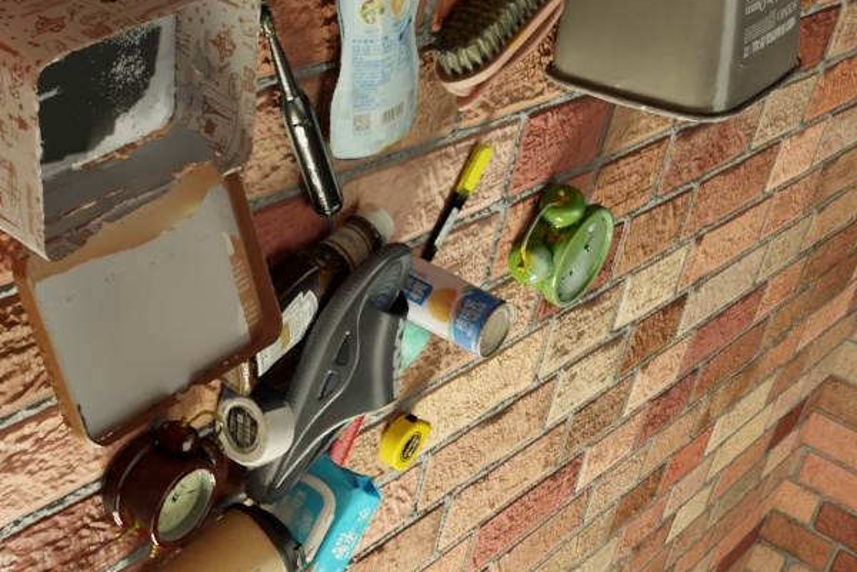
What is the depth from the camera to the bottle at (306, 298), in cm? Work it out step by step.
Edge pixels: (378, 206), (223, 385)
Actual size parallel to the image plane ≈ 19.2 cm
Apparent size = √((378 − 223)² + (385 − 206)²) = 237 px
Focal length ≈ 1310 px
Distance = focal length × actual size / apparent size = 1310 × 19.2 / 237 = 106.1 cm
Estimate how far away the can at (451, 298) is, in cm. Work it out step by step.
Edge pixels: (403, 285), (506, 336)
Actual size parallel to the image plane ≈ 10.0 cm
Apparent size = √((506 − 403)² + (336 − 285)²) = 115 px
Distance = focal length × actual size / apparent size = 1310 × 10.0 / 115 = 113.9 cm
